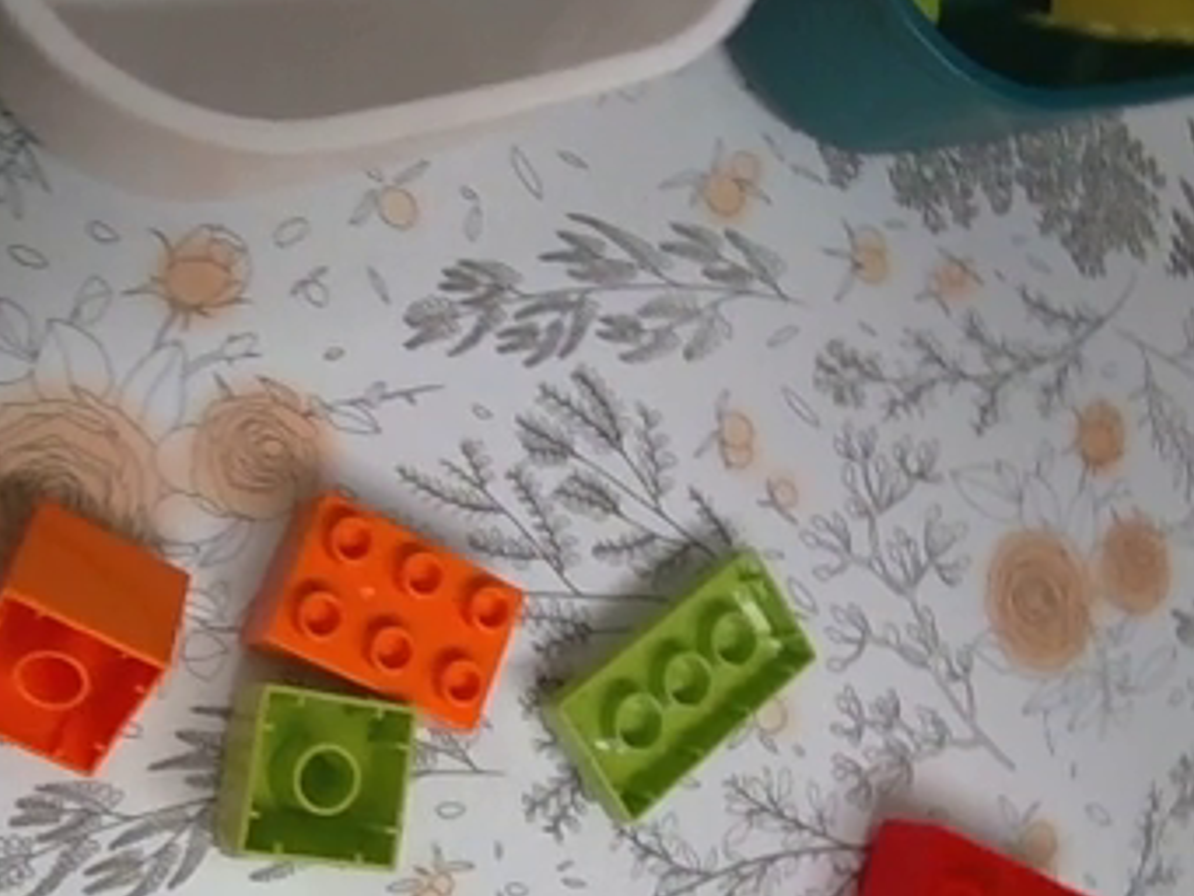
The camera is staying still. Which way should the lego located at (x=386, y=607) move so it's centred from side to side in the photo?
right
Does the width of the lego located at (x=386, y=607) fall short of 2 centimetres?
no
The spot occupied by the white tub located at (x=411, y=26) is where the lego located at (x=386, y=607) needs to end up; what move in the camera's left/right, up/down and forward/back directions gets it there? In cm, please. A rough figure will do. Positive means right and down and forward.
(0, -13, 4)
